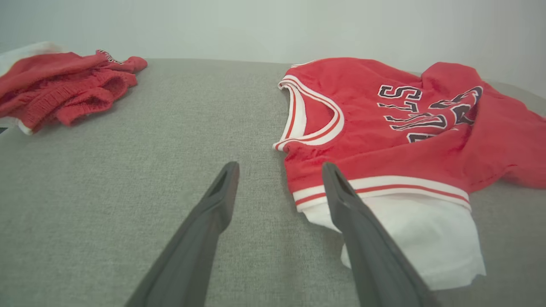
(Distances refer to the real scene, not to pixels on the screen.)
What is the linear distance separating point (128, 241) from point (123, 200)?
3.8 centimetres

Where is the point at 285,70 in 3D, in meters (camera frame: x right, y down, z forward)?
(0.022, -0.163, 0.368)

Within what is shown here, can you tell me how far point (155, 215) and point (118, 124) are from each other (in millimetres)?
139

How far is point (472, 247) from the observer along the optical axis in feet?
0.44

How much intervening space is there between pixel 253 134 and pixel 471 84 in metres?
0.34

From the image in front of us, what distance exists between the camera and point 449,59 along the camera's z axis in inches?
24.63

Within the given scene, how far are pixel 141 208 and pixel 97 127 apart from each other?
13.5cm

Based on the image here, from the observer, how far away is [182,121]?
9.37 inches

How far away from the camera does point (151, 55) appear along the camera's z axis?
572mm

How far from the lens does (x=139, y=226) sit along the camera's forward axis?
157 mm

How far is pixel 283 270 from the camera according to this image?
0.14m

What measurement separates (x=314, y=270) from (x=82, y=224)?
180 millimetres

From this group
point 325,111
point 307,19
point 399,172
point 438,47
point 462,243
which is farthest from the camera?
point 438,47

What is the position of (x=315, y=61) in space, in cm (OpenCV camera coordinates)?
(6.7, -16.0, 32.5)

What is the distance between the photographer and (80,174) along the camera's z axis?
18.4 centimetres

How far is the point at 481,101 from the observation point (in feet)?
0.87

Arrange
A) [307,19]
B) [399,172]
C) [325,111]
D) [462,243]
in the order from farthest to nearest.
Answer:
[307,19], [325,111], [399,172], [462,243]

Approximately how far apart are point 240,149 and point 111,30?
60.5 centimetres

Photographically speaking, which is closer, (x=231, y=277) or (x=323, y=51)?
(x=231, y=277)

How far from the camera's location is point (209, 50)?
0.58m

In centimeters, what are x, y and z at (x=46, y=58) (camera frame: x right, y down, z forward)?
(-28.1, -12.9, 23.8)

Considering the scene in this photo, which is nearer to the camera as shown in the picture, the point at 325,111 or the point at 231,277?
the point at 231,277
